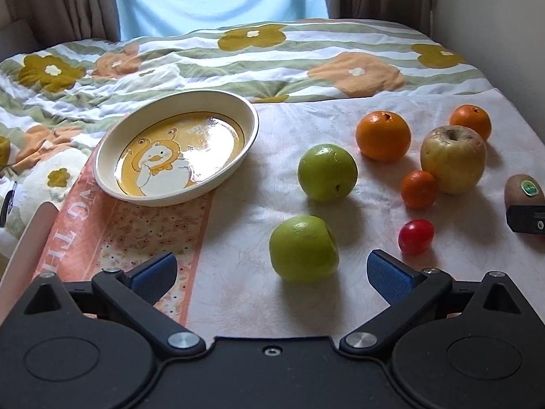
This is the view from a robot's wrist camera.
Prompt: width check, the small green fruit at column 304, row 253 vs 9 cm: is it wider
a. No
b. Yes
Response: a

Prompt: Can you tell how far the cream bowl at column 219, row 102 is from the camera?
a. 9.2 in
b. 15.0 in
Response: b

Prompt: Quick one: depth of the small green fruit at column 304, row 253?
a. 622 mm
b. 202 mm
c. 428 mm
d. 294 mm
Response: b

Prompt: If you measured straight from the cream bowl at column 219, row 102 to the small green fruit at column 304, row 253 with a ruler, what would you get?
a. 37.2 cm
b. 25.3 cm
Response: b

